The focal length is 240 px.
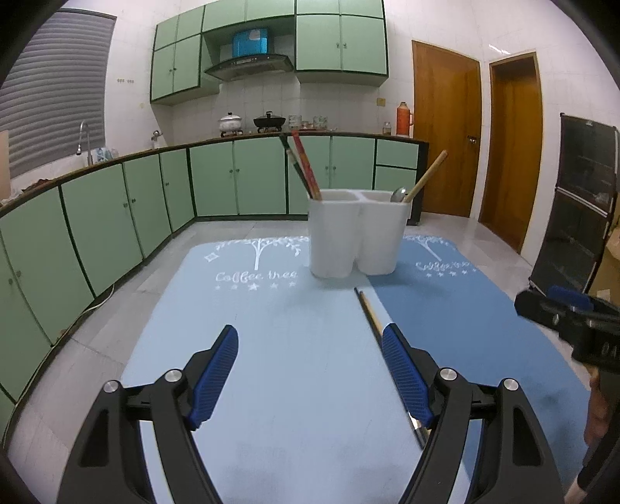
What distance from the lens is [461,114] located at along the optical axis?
6.031 ft

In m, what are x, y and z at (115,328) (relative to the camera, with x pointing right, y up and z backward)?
(-0.977, -0.327, -0.866)

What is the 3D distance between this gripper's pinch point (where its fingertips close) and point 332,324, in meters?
0.155

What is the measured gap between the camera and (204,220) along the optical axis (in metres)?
2.164

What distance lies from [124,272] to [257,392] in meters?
1.527

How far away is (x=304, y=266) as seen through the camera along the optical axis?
1.296 ft

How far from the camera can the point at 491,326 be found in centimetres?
25.4

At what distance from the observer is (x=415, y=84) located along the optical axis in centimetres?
176.4

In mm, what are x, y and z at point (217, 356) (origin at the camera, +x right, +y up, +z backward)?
(-37, -37, -85)

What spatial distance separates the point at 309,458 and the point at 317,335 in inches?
5.57

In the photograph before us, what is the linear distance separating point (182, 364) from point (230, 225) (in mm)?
1961

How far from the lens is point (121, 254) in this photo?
3.788ft

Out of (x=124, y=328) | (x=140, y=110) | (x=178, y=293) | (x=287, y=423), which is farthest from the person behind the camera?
(x=140, y=110)

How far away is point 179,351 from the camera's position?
230 millimetres

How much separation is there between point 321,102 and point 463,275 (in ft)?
7.597

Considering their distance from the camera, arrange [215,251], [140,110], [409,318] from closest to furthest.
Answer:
[409,318]
[215,251]
[140,110]

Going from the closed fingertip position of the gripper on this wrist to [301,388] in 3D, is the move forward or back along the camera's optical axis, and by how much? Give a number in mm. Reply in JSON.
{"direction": "forward", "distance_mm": 71}

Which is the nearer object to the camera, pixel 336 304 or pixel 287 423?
pixel 287 423

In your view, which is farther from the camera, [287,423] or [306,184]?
[306,184]

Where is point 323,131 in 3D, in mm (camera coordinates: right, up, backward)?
(110, 1057, -1695)

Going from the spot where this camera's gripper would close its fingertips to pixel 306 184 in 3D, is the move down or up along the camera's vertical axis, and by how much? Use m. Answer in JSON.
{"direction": "up", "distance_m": 0.135}

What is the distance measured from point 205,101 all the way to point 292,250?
2.625m

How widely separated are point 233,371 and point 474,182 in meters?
3.058

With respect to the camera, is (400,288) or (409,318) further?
(400,288)

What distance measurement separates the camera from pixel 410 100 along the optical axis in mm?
1870

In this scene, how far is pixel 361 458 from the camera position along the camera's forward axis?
0.138 meters

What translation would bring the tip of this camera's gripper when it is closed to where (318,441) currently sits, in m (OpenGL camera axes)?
(0.007, -0.110, -0.023)
